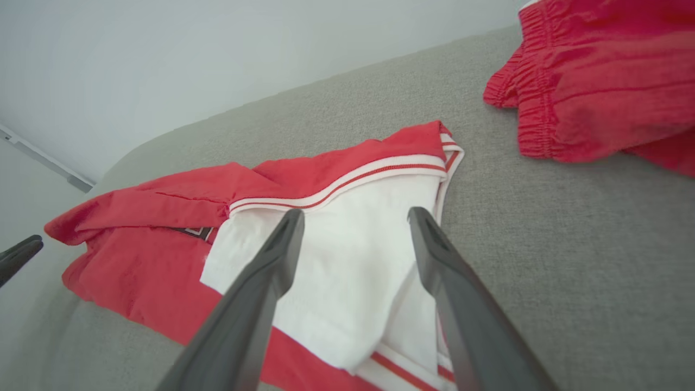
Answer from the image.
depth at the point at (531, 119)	15.5 centimeters.
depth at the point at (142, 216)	24.5 centimeters.
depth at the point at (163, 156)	42.1 centimeters.
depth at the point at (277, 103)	37.6 centimeters.
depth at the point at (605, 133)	11.7 centimeters.
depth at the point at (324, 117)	29.5 centimeters.
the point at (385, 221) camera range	16.3 centimeters.
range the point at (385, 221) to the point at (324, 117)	17.4 centimeters.
